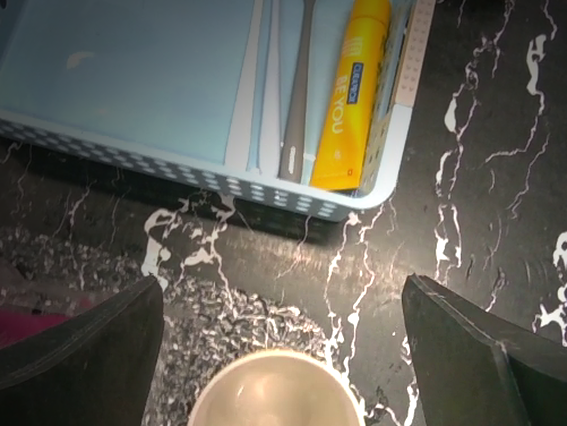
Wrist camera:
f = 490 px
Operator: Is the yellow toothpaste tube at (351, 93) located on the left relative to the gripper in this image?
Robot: No.
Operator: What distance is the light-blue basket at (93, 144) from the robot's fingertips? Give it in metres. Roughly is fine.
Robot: Around 0.17 m.
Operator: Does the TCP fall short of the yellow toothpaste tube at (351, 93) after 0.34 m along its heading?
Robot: No.
